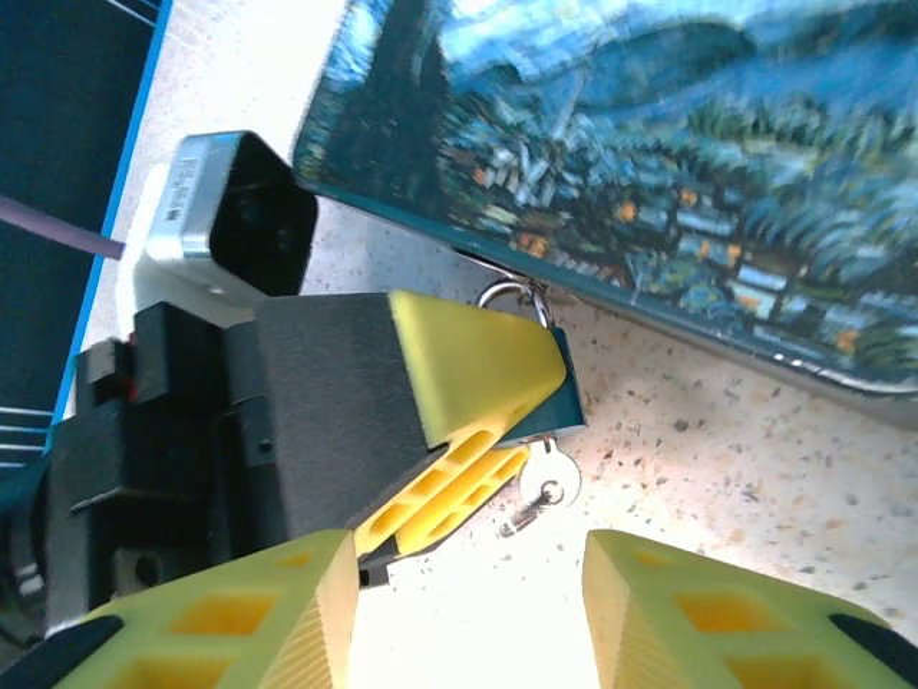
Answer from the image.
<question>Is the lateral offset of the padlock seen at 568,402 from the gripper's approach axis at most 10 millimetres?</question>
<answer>Nope</answer>
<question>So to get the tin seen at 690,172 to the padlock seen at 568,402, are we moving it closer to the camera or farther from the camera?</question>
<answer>Farther</answer>
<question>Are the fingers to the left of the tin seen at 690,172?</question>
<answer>Yep</answer>
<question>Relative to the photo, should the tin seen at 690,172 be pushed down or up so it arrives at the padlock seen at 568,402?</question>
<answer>Down</answer>
